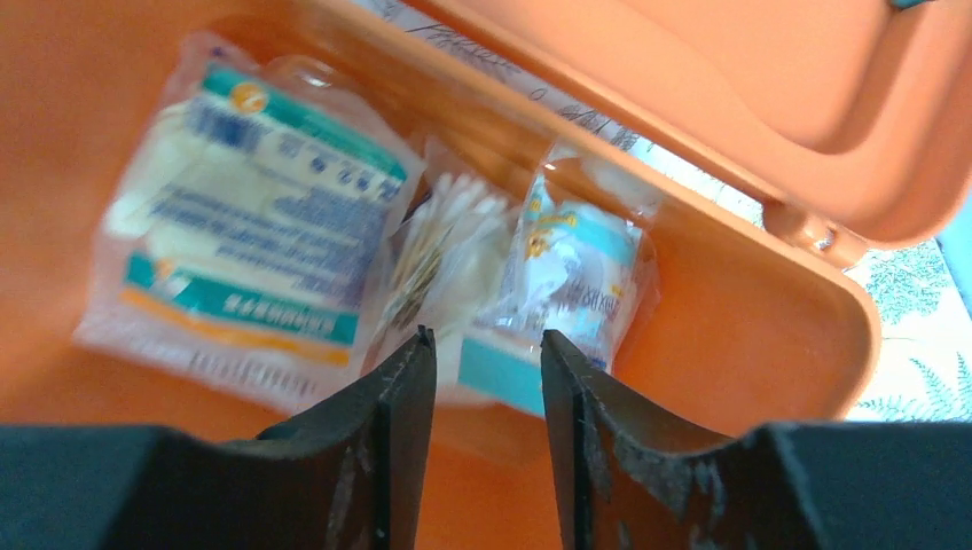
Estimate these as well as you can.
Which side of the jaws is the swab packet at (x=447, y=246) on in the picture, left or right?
left
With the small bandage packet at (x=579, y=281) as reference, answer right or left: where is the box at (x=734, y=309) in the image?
right
